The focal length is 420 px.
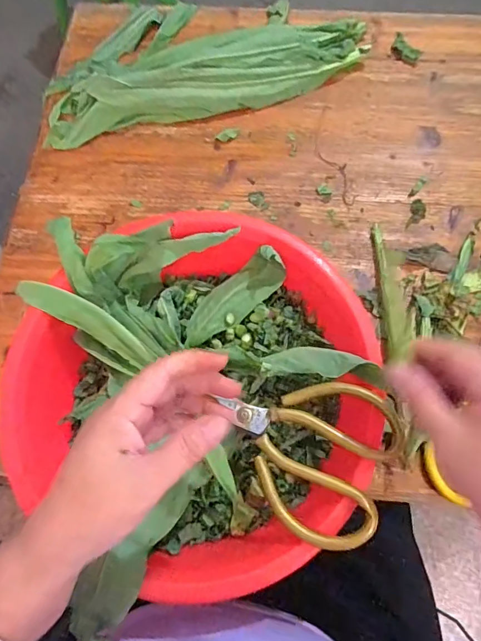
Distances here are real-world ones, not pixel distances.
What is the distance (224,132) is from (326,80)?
0.496ft

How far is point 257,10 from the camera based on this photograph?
23.56 inches

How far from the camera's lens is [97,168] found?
52.3cm

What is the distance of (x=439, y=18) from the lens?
597mm

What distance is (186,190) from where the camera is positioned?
0.513 m

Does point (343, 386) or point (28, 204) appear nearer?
point (343, 386)

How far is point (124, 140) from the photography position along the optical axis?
1.745 feet

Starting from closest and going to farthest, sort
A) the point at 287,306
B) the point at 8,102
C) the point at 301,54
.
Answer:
the point at 287,306 < the point at 301,54 < the point at 8,102

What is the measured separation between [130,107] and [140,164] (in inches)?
2.90

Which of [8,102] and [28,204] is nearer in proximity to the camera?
[28,204]

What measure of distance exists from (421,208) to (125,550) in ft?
1.520

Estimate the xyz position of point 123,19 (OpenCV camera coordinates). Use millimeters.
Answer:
(-170, -436, 611)

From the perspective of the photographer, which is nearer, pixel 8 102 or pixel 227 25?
pixel 227 25

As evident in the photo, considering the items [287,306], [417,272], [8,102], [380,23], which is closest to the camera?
[287,306]

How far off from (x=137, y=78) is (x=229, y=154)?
5.59 inches

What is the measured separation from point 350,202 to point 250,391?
279mm

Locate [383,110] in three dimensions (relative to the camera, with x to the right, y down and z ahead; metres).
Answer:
(0.183, -0.268, 0.541)

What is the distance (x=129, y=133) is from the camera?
536 millimetres

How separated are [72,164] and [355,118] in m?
0.359

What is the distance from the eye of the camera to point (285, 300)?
1.326ft

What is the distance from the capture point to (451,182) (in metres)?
0.511

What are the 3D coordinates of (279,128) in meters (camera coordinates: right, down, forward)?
(0.050, -0.243, 0.535)

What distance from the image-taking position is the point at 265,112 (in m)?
0.543
